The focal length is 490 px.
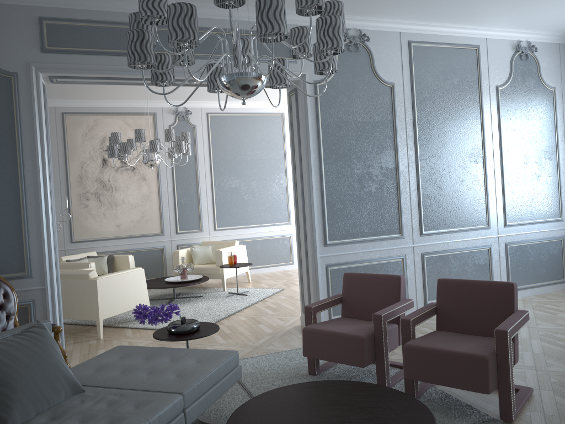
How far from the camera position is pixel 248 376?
325 cm

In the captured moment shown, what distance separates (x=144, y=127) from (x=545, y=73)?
5268 mm

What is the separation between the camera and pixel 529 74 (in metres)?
5.13

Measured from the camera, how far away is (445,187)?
15.5 feet

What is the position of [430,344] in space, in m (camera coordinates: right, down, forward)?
(0.78, 0.74, 2.58)

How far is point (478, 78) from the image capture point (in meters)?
4.88

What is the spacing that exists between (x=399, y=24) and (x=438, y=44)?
0.47m

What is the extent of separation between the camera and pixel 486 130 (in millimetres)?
4915

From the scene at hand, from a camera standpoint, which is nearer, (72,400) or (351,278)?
(72,400)

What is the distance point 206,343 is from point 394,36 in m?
3.24

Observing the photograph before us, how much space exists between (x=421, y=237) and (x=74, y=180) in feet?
16.0

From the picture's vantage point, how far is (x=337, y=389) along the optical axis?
2.38 metres

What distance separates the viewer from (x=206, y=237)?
7.56 metres

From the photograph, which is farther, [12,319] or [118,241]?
[118,241]

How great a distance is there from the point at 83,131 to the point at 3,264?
13.0ft

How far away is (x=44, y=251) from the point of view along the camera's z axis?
3.47 m

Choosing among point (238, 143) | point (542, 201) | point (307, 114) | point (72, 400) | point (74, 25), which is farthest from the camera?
point (238, 143)

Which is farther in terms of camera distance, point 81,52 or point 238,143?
point 238,143

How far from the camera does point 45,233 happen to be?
3489mm

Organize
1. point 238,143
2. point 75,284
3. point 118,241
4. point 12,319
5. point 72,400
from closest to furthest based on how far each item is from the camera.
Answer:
point 72,400 < point 12,319 < point 75,284 < point 118,241 < point 238,143

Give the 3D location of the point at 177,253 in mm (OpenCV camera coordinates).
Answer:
(-1452, 686, 6757)

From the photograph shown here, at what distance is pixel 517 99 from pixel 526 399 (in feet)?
11.3

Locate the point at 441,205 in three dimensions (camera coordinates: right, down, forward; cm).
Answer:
(153, 2, 471)
